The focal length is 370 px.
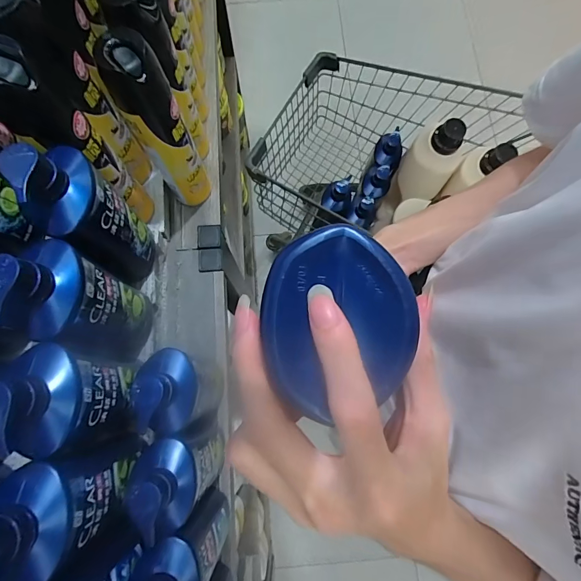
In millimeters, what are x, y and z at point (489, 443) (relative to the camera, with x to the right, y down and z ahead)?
(136, 105, 254)

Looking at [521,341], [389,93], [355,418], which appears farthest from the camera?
[389,93]

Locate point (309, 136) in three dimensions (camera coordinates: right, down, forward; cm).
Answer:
(5.3, -44.2, 106.9)

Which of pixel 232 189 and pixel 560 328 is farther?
pixel 232 189

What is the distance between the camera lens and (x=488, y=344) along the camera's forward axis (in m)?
0.270

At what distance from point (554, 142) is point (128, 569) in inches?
22.46

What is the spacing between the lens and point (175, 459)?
1.257 feet

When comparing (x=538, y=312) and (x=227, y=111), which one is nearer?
(x=538, y=312)

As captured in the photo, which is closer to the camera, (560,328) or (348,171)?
(560,328)

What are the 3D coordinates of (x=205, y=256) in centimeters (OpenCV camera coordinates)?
(-14.0, -5.7, 61.6)

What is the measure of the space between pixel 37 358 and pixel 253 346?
0.780ft

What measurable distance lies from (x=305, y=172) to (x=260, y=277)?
521 millimetres

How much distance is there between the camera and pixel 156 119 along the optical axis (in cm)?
43.1

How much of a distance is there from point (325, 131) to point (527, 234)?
3.057 feet

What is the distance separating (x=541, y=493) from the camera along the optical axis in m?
0.227

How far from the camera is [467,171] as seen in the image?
2.611 feet

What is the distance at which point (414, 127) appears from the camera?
93.9 centimetres

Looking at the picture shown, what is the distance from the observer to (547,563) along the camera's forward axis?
0.223 metres

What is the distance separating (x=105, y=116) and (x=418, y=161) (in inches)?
24.38

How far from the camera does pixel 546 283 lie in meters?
0.229

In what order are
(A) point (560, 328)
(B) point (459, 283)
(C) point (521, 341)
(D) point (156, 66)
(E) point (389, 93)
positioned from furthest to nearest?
(E) point (389, 93)
(D) point (156, 66)
(B) point (459, 283)
(C) point (521, 341)
(A) point (560, 328)

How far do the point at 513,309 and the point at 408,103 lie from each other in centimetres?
80.2

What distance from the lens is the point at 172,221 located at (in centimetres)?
62.1
